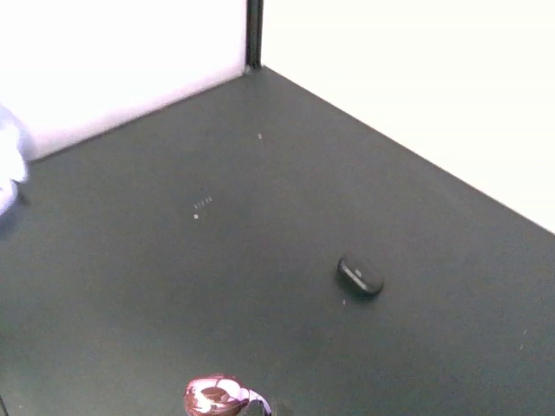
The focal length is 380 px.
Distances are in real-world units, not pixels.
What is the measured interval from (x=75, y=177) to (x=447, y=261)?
59.7 cm

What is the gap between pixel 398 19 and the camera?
63.6cm

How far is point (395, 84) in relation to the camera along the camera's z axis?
0.70m

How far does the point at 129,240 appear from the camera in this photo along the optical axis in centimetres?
53.0

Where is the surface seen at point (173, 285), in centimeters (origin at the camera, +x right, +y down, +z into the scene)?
(-13.8, 10.2, 48.8)

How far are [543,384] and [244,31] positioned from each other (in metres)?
0.84

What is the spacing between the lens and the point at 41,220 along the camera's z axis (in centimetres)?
53.9

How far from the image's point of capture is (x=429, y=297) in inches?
20.11

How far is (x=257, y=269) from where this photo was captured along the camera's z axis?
516 mm

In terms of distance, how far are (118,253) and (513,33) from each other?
0.63 metres

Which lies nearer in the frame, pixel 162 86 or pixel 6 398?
pixel 6 398

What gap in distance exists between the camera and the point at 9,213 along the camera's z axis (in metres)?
0.13

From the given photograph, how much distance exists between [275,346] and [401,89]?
1.659 ft

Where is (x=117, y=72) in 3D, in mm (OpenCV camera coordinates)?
(-306, -259, 699)

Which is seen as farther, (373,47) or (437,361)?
(373,47)

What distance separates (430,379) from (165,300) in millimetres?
331

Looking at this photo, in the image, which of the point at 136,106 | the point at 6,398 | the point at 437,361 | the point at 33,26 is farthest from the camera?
the point at 136,106

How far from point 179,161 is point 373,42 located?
41.0cm

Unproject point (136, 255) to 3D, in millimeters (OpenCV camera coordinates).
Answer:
(-197, 66, 514)

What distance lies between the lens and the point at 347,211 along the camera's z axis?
1.977 ft

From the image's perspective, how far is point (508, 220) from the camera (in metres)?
0.62

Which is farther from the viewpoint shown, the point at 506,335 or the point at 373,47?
the point at 373,47

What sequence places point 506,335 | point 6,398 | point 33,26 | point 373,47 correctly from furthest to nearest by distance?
1. point 373,47
2. point 33,26
3. point 506,335
4. point 6,398
